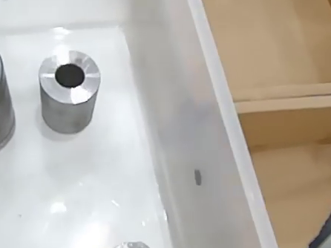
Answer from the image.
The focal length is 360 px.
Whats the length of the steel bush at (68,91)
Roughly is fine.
About 6 cm
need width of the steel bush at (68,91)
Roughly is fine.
About 4 cm
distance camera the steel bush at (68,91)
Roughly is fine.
About 22 cm
